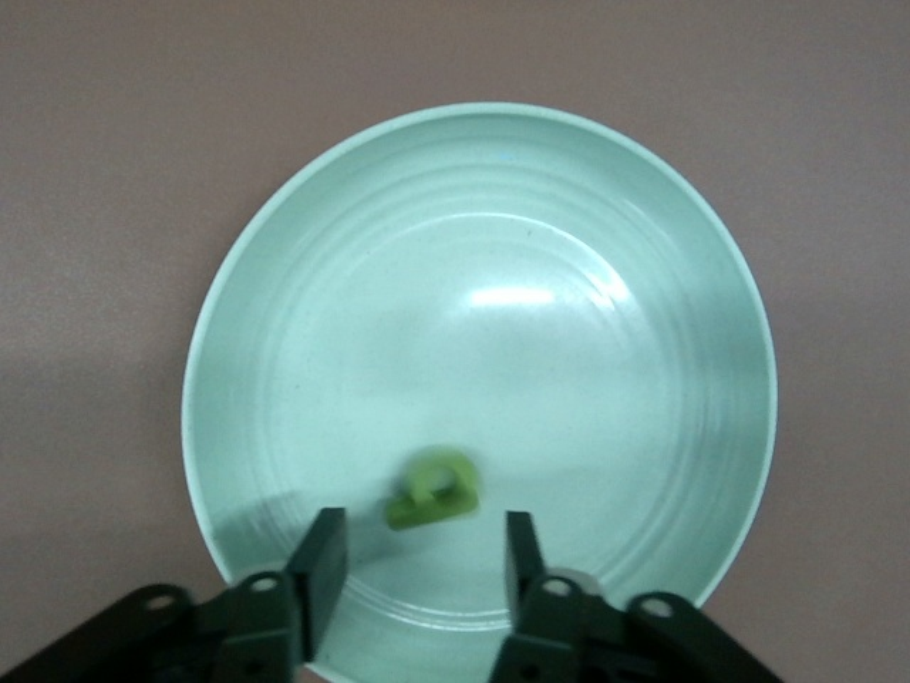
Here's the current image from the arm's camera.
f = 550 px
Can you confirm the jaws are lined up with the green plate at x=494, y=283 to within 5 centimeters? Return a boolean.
false
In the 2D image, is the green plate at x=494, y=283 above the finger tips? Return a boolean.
True.
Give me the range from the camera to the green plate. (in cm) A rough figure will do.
Approximately 19 centimeters.
